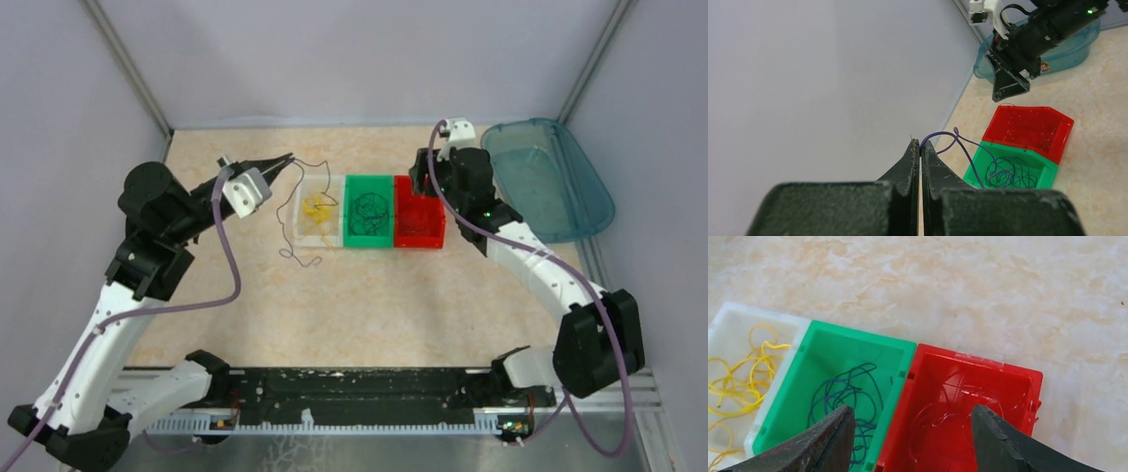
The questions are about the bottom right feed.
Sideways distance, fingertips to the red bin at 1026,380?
0.097 m to the right

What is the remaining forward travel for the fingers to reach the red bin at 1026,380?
0.099 m

